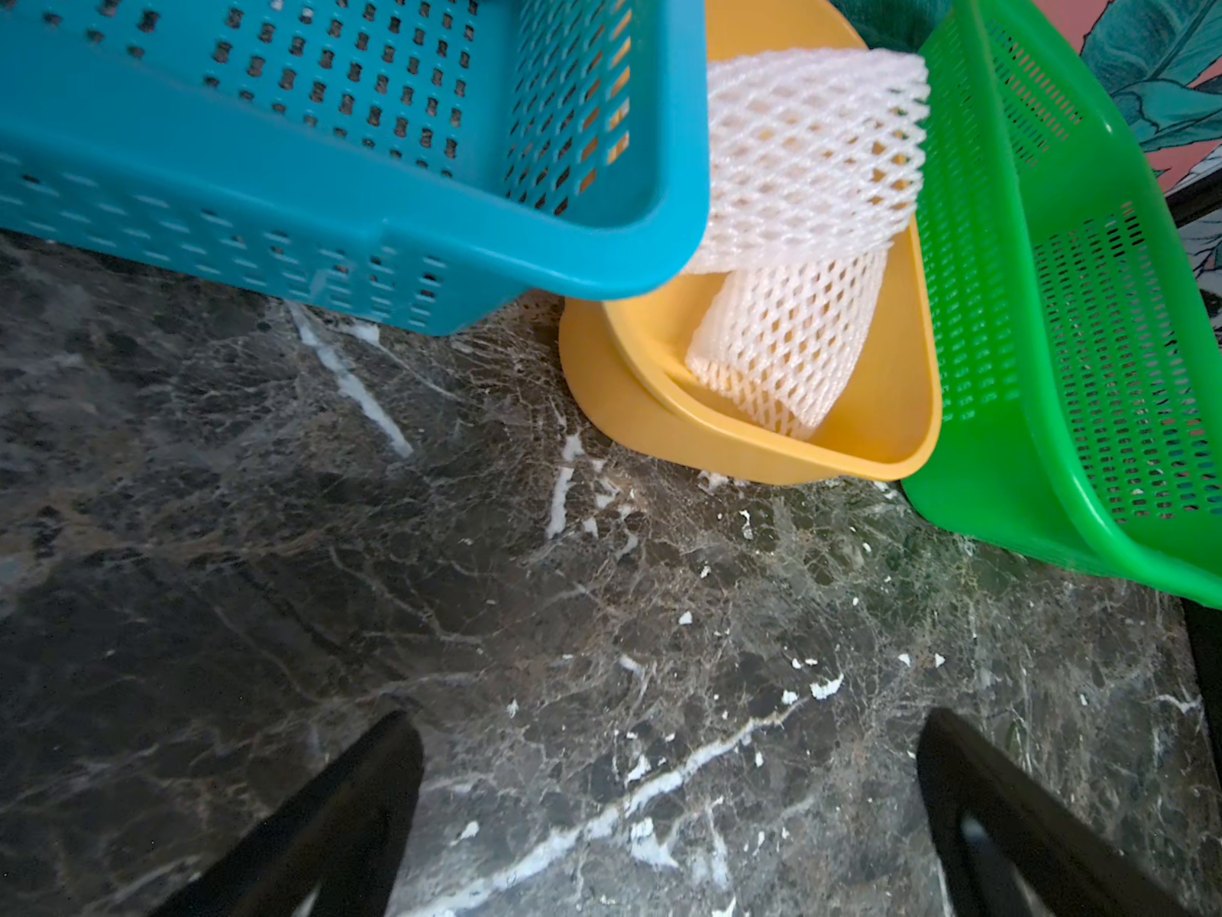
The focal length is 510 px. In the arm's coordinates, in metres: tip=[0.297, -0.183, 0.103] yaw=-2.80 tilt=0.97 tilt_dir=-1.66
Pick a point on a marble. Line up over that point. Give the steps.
Marble: at (292, 523)
Spot straight below the gripper: (520, 705)
Offset right in the image: about -0.072 m
Offset up in the image: about 0.047 m
Image right, in the arm's axes = (cos(yaw), sin(yaw)) = (cos(-2.80), sin(-2.80)) = (-0.942, -0.335)
Image up, in the arm's axes = (-sin(yaw), cos(yaw)) = (0.335, -0.942)
Move = offset right * image right + offset up * image up = -0.072 * (-0.942, -0.335) + 0.047 * (0.335, -0.942) = (0.084, -0.020) m
New position = tip + move = (0.297, -0.183) + (0.084, -0.020) = (0.381, -0.203) m
Length of the move = sqrt(0.084^2 + (-0.020)^2) = 0.086 m
Lined up already (within 0.02 m)? 0.086 >= 0.02, so no
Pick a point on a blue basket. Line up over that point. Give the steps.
Blue basket: at (384, 160)
Spot straight below the gripper: (520, 705)
Offset right in the image: about -0.062 m
Offset up in the image: about 0.079 m
Image right, in the arm's axes = (cos(yaw), sin(yaw)) = (cos(-2.80), sin(-2.80)) = (-0.942, -0.335)
Image up, in the arm's axes = (-sin(yaw), cos(yaw)) = (0.335, -0.942)
Move = offset right * image right + offset up * image up = -0.062 * (-0.942, -0.335) + 0.079 * (0.335, -0.942) = (0.085, -0.054) m
New position = tip + move = (0.297, -0.183) + (0.085, -0.054) = (0.382, -0.237) m
Length of the move = sqrt(0.085^2 + (-0.054)^2) = 0.101 m
Lined up already (within 0.02 m)? 0.101 >= 0.02, so no
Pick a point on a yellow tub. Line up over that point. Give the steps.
Yellow tub: at (624, 341)
Spot straight below the gripper: (520, 705)
Offset right in the image: about -0.001 m
Offset up in the image: about 0.090 m
Image right, in the arm's axes = (cos(yaw), sin(yaw)) = (cos(-2.80), sin(-2.80)) = (-0.942, -0.335)
Image up, in the arm's axes = (-sin(yaw), cos(yaw)) = (0.335, -0.942)
Move = offset right * image right + offset up * image up = -0.001 * (-0.942, -0.335) + 0.090 * (0.335, -0.942) = (0.031, -0.084) m
New position = tip + move = (0.297, -0.183) + (0.031, -0.084) = (0.328, -0.267) m
Length of the move = sqrt(0.031^2 + (-0.084)^2) = 0.090 m
Lined up already (within 0.02 m)? 0.090 >= 0.02, so no
